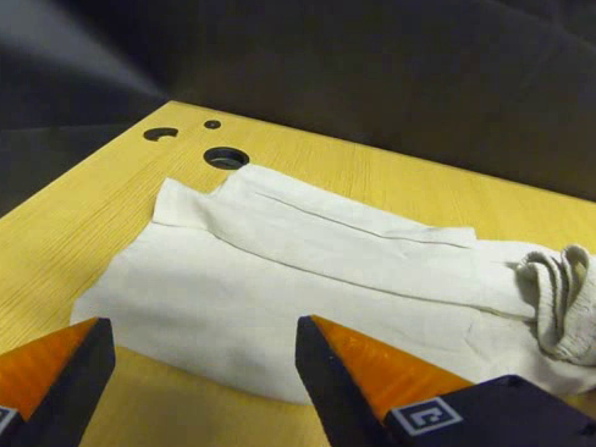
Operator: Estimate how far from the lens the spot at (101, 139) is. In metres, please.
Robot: 0.577 metres
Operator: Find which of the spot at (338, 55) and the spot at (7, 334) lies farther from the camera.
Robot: the spot at (338, 55)
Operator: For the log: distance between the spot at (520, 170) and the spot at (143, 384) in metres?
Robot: 0.573 metres
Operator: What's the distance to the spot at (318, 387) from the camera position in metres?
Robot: 0.136 metres
